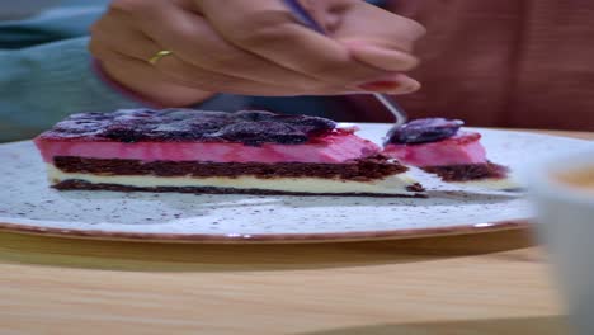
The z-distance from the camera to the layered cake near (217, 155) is 39.0 cm.
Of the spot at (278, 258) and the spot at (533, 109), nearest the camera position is the spot at (278, 258).
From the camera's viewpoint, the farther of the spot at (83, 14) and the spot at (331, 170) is the spot at (83, 14).
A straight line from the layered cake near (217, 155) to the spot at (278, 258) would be 8.1 cm long.
